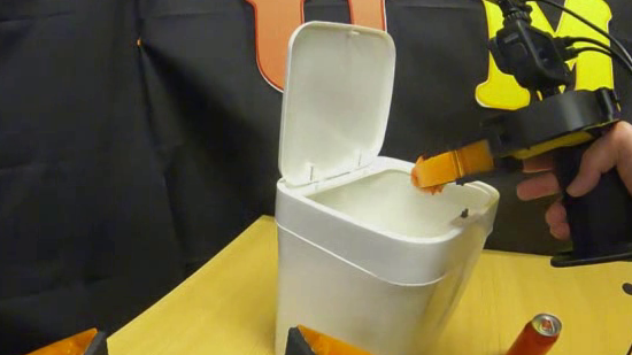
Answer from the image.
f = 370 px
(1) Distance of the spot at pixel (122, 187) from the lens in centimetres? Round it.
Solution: 76 centimetres
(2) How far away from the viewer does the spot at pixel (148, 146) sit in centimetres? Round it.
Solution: 79 centimetres
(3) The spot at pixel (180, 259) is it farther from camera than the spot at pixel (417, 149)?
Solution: yes
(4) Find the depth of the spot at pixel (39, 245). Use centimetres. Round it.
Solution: 63 centimetres
